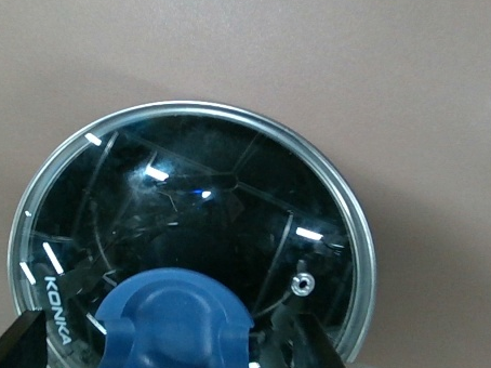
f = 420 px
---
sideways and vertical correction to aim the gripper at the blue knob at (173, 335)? 0.001 m right, 0.007 m down.
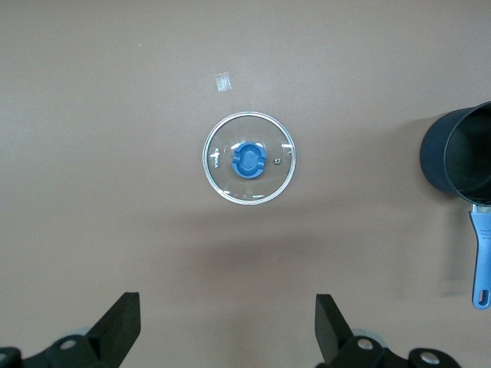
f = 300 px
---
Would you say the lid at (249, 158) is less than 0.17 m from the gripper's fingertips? No.
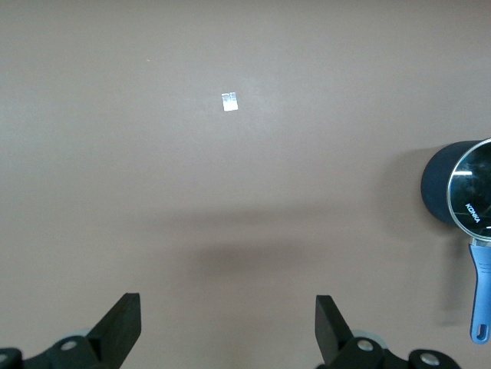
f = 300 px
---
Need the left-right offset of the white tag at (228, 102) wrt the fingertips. 0.024 m left.
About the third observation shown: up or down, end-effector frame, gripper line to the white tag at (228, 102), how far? 0.182 m up.
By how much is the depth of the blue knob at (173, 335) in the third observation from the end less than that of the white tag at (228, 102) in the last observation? 0.369 m.
